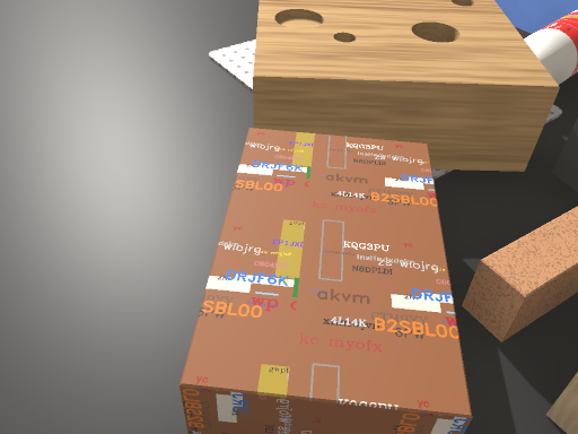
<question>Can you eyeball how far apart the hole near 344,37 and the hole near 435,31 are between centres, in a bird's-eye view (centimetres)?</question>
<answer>7.7</answer>
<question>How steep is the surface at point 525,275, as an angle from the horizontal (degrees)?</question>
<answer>0</answer>
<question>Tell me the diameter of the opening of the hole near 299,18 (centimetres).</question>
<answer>4.0</answer>
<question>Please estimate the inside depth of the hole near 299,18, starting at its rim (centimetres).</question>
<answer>0.6</answer>
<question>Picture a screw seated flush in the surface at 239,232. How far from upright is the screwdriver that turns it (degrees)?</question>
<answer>0</answer>
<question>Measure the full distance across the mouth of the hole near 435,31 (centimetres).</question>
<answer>3.9</answer>
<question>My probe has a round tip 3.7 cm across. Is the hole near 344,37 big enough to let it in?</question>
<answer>No.</answer>
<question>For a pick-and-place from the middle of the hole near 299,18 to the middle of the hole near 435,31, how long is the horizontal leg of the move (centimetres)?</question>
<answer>11.0</answer>
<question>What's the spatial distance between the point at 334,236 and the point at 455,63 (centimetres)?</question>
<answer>19.0</answer>
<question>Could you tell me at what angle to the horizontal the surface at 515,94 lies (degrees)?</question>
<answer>90</answer>
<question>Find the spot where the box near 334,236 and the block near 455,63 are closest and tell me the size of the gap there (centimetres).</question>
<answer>3.0</answer>
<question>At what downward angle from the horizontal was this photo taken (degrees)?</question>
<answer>43</answer>
